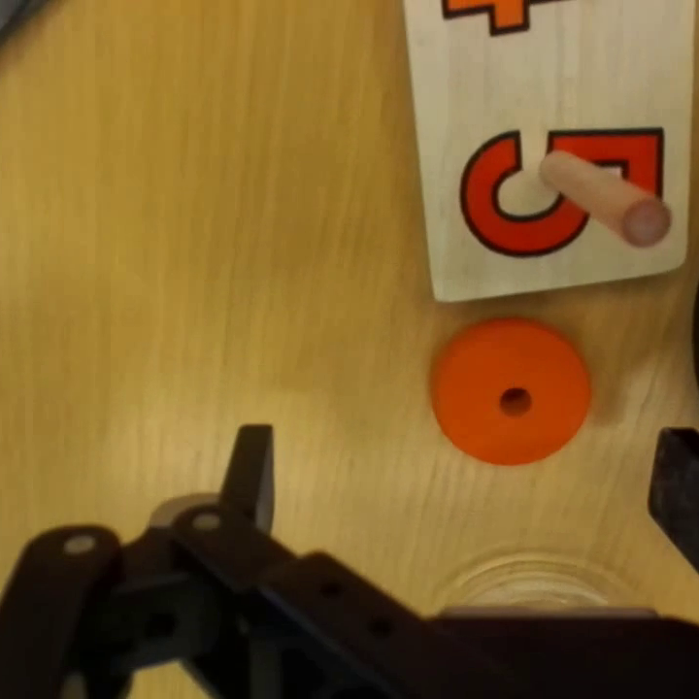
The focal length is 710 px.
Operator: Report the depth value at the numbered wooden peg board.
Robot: 13.7 cm
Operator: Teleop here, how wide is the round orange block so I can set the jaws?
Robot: 3.6 cm
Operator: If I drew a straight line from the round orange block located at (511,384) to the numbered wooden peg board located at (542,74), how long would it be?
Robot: 6.6 cm
